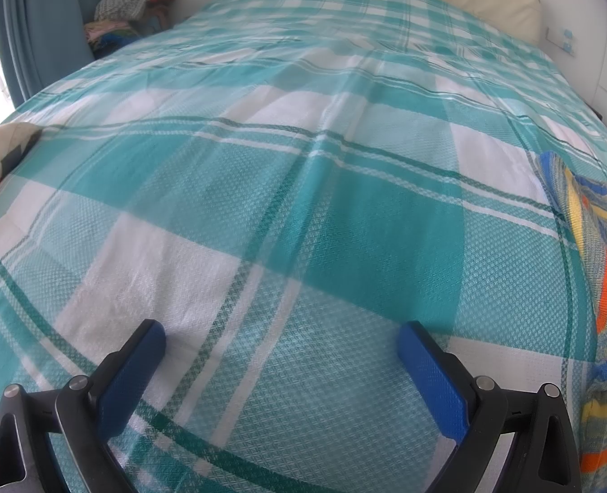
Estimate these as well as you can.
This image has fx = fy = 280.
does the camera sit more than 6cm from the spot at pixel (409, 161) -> yes
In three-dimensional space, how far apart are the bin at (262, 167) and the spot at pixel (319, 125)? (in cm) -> not in view
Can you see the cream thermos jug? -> no
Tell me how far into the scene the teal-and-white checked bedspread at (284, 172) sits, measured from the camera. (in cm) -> 13.7cm
